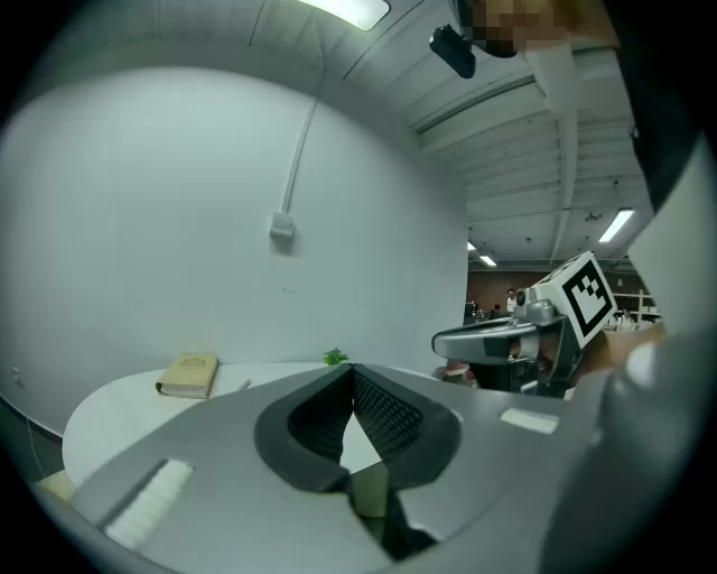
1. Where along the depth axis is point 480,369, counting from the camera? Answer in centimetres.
15.2 centimetres
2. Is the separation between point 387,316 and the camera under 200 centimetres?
yes
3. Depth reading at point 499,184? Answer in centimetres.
148.5 centimetres
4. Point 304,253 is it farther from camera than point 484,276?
no
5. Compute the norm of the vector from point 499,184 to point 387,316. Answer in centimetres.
215.6 centimetres
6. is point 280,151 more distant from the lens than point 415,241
no
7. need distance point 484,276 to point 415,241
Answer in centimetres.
415.9 centimetres
